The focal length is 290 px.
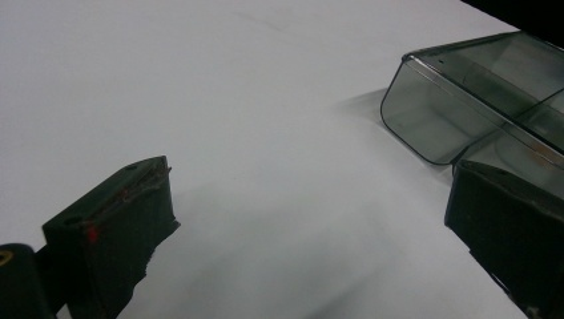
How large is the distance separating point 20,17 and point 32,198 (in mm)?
169

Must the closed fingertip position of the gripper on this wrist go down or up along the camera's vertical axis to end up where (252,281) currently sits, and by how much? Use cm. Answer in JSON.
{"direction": "down", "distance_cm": 4.1}

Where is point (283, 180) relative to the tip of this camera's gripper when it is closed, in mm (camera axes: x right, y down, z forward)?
(-9, 4, 39)

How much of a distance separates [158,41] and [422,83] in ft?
0.623

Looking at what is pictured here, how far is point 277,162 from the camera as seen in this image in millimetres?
159

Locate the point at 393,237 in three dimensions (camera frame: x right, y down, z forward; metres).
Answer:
(0.055, 0.038, 0.140)

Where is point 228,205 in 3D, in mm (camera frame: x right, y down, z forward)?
(-24, 22, 134)

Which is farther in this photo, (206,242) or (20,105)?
(20,105)

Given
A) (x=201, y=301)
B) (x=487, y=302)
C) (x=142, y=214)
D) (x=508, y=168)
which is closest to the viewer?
(x=142, y=214)

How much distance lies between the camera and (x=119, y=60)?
194mm

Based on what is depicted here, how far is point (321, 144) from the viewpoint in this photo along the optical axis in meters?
0.176

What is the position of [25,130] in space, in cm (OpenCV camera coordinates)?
(-12.5, -1.4, 14.0)

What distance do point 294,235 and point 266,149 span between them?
54 mm

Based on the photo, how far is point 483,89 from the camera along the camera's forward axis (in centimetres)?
26.3

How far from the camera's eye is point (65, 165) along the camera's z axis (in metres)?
0.132

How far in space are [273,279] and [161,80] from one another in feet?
0.475

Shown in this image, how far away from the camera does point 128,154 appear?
0.143 m

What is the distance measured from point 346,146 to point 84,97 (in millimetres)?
156

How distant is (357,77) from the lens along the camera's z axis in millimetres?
241

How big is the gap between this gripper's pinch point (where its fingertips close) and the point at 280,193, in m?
0.036

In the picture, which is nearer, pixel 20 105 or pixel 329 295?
pixel 329 295

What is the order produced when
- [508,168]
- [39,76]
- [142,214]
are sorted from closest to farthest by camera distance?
[142,214] → [508,168] → [39,76]

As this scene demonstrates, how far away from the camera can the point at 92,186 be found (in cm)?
12.7

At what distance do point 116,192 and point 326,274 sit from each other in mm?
89

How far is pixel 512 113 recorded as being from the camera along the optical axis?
0.803 feet

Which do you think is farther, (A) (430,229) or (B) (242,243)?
(A) (430,229)

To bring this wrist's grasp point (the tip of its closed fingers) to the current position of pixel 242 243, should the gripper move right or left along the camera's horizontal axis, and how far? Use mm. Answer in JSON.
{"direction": "left", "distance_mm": 27}
